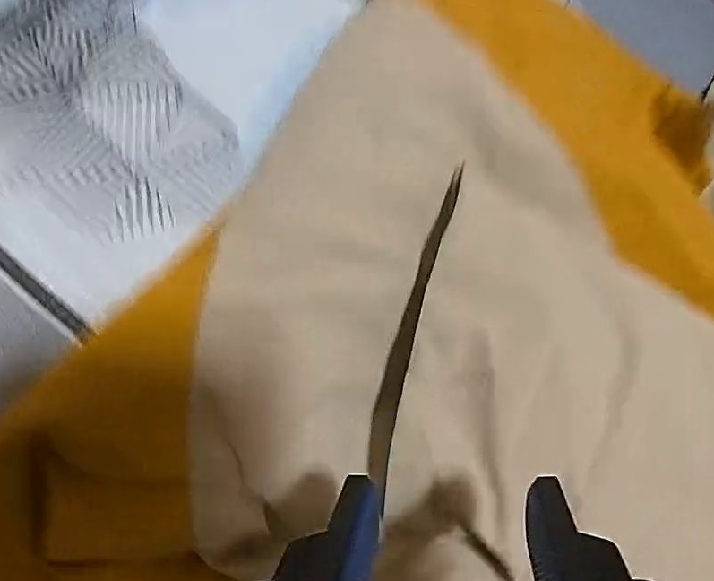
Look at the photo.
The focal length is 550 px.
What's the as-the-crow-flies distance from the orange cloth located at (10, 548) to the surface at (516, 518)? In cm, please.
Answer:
15.6 centimeters
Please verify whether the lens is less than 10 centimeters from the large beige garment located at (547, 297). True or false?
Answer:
false
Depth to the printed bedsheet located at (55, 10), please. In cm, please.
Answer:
16.2 centimeters
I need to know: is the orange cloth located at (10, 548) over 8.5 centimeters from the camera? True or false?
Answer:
true
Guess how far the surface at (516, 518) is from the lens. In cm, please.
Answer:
16.8 centimeters
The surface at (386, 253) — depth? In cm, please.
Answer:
16.3 centimeters
